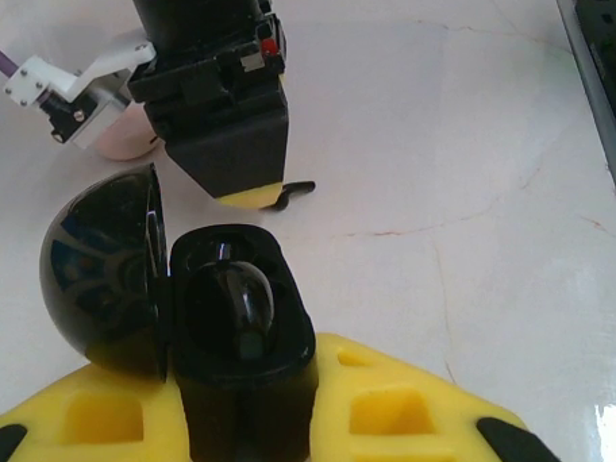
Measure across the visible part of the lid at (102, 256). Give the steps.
Real span ≈ 2.7 cm
Endpoints: (97, 185), (111, 366)
Apparent span = sqrt((111 - 97)^2 + (366 - 185)^2) = 182 px
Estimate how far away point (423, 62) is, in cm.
41.1
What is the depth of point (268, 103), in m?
0.244
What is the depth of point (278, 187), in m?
0.265
